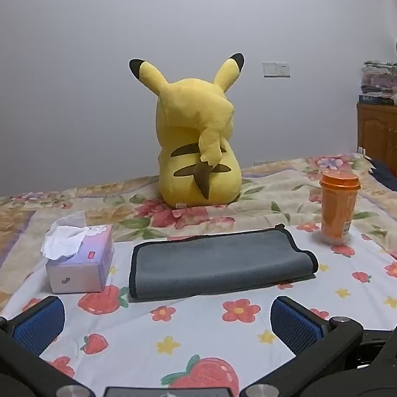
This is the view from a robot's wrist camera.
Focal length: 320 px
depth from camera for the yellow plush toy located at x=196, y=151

~85.3 cm

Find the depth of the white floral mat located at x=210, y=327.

~39.3 cm

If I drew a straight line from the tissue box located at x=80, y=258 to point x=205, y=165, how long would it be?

~44.2 cm

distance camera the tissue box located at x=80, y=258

~47.1 cm

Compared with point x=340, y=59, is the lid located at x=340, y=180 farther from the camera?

Nope

